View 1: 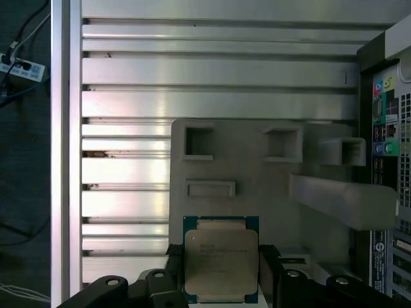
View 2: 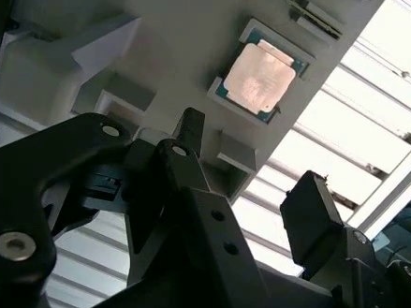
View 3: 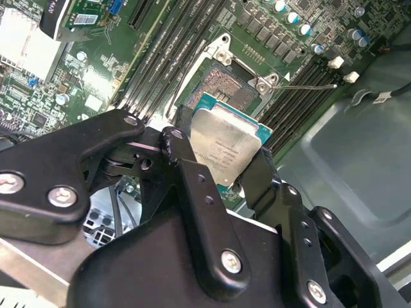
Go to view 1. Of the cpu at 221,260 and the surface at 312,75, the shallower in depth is the cpu at 221,260.
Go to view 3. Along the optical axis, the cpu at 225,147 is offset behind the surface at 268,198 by 2 cm.
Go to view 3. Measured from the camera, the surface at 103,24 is 21 cm away.
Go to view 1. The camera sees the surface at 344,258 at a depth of 31 cm.
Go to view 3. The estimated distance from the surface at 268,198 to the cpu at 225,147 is 4 cm.
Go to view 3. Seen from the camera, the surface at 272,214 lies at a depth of 11 cm.
